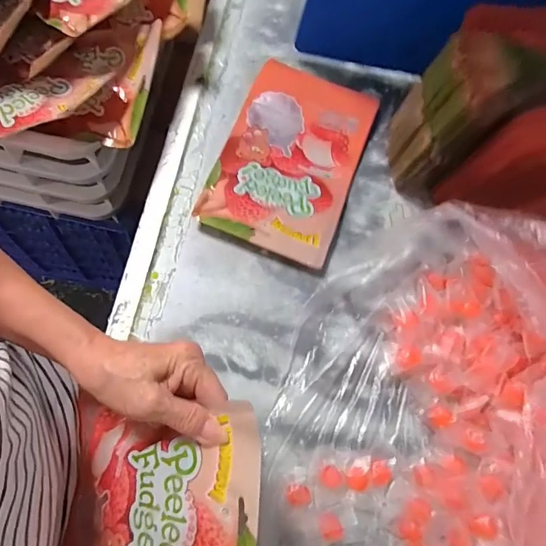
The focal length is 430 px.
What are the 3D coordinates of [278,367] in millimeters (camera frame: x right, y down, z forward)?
(2, 99, 454)

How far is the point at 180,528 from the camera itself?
0.956 ft

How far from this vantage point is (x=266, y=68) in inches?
21.78

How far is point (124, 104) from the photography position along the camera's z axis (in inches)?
18.20

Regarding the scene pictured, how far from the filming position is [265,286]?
18.87 inches

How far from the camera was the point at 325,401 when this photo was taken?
1.485 feet

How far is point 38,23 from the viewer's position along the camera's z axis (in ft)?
1.517

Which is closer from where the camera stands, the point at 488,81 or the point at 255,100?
the point at 488,81

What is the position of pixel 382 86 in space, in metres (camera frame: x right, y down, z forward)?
(0.142, -0.254, 0.606)

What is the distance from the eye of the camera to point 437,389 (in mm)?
460

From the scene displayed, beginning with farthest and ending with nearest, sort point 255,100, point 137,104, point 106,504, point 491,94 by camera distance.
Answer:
1. point 255,100
2. point 137,104
3. point 491,94
4. point 106,504

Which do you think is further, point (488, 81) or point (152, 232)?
point (152, 232)

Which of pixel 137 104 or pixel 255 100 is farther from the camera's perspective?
pixel 255 100

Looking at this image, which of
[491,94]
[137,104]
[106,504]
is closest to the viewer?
[106,504]

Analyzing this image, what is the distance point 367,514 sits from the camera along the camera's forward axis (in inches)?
17.08

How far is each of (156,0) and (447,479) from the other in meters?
0.607

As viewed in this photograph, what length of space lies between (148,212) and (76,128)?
0.123 meters

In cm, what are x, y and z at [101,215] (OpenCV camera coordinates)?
(-26.8, -9.0, 63.2)

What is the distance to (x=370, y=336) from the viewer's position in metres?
0.480

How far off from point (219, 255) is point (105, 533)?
0.935ft

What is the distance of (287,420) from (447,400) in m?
0.165

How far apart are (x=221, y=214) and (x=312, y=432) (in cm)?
24.9

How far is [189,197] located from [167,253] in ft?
0.241
